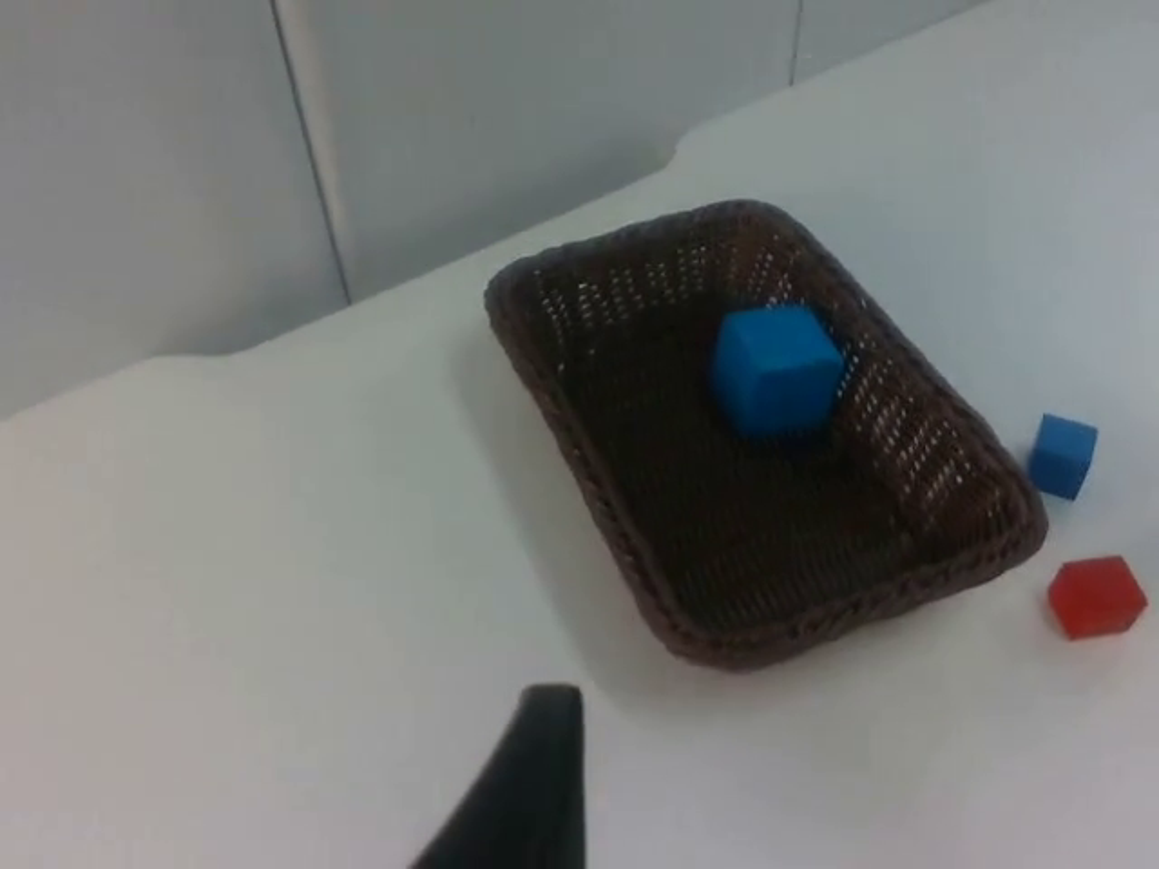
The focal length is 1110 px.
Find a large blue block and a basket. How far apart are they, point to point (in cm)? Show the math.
Large blue block: at (775, 366), depth ≈ 56.8 cm
Basket: at (759, 437), depth ≈ 60.3 cm
Offset in the image plane ≈ 3.6 cm
Depth offset = 60.3 - 56.8 = 3.5 cm
Distance = √(offset in the image plane² + depth offset²) = √(3.6² + 3.5²) = 5.0 cm
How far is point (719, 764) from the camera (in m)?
0.494
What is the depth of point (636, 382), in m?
0.640
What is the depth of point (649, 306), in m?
0.664
